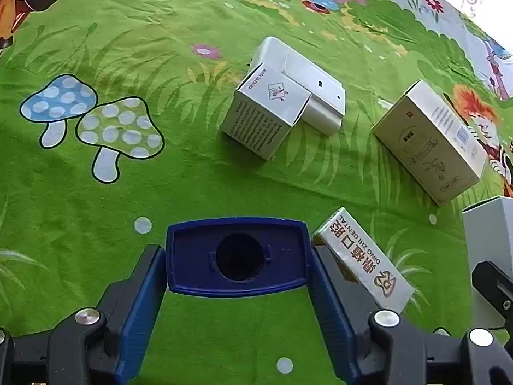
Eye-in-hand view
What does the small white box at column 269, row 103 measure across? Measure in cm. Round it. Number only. 4
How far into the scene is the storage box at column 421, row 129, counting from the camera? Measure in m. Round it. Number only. 0.24
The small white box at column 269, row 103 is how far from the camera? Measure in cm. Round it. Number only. 20
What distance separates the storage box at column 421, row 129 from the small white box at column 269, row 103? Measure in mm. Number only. 136
